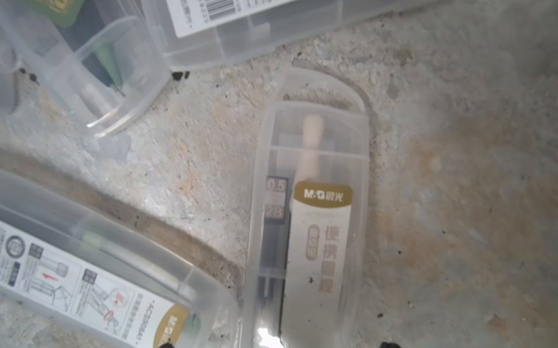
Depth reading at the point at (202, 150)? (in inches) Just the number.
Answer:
4.9
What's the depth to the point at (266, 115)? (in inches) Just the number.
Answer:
4.8
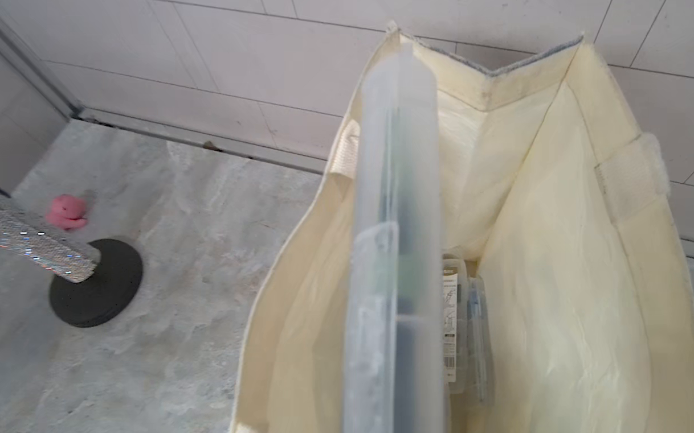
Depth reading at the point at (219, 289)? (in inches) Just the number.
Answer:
20.6
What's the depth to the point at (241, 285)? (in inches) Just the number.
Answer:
20.5
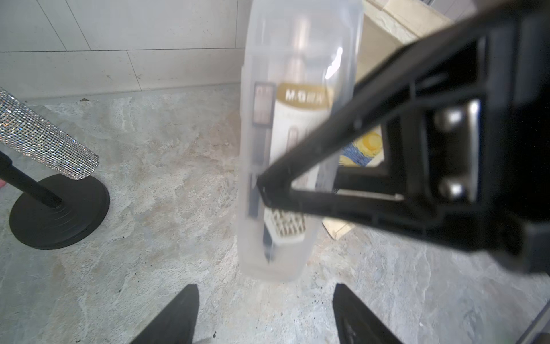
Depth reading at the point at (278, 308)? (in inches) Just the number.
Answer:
11.4
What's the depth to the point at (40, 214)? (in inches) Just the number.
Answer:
10.7
